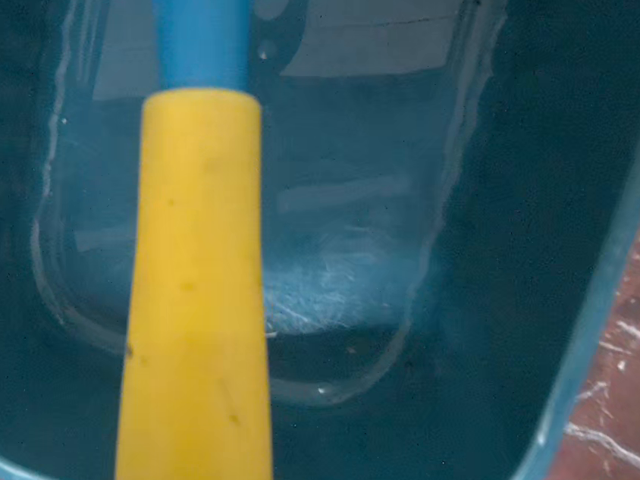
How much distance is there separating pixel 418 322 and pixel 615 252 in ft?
0.235

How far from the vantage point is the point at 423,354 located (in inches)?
7.31

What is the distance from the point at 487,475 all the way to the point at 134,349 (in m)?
0.104

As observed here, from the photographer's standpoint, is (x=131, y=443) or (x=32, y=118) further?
(x=32, y=118)

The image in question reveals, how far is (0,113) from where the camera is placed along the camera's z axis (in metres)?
0.137

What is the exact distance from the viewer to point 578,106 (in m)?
0.146

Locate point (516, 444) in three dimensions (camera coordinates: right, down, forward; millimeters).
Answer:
(43, 45, 139)

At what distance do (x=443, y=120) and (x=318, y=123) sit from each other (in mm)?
41

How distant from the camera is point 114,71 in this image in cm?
16.4

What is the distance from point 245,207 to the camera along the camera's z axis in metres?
0.076

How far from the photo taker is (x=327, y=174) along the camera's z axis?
0.594 feet

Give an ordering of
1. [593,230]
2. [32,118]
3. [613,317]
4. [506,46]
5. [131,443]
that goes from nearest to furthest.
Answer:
[131,443] < [593,230] < [32,118] < [506,46] < [613,317]

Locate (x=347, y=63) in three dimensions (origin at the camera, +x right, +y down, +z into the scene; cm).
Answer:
(0.8, -5.5, 17.7)

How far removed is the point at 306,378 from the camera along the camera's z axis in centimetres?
19.0

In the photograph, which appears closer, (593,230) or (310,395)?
(593,230)

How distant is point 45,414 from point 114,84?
0.103 metres

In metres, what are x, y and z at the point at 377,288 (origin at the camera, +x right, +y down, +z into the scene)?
(0.017, 0.015, 0.190)

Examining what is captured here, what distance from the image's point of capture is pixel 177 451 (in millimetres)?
66

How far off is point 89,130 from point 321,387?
119 millimetres

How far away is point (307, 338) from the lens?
0.189 m

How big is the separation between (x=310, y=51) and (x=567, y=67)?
7.1 cm

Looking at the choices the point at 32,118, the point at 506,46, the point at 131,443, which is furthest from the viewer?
the point at 506,46

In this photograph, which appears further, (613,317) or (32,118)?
(613,317)
